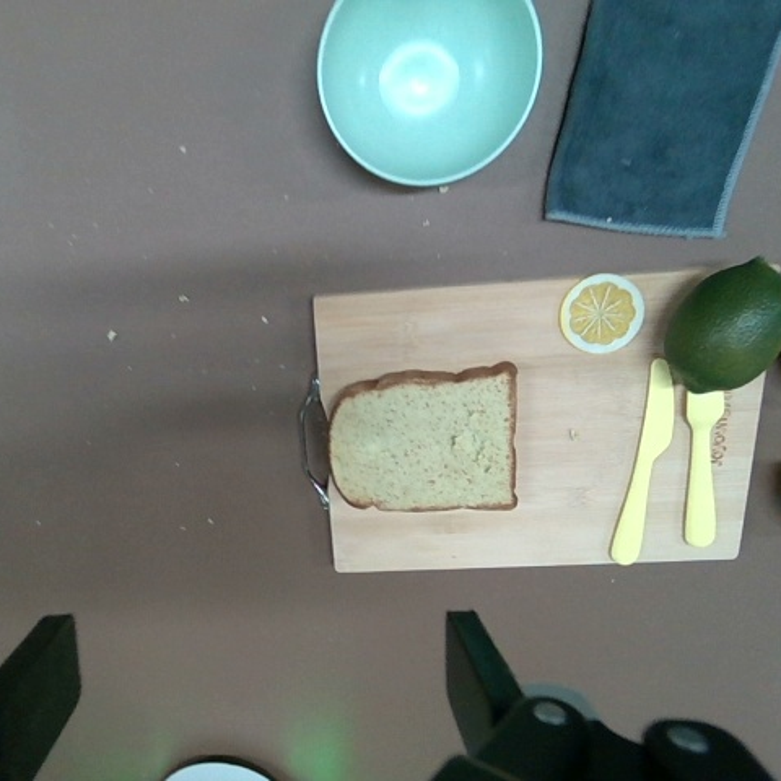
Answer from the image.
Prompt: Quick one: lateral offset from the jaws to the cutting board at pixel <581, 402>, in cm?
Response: Right 22.3 cm

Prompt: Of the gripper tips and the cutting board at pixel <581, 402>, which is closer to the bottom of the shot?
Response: The gripper tips

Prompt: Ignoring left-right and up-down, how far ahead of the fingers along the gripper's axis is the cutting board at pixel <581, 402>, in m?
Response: 0.311 m

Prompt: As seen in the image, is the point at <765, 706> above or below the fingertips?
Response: Below

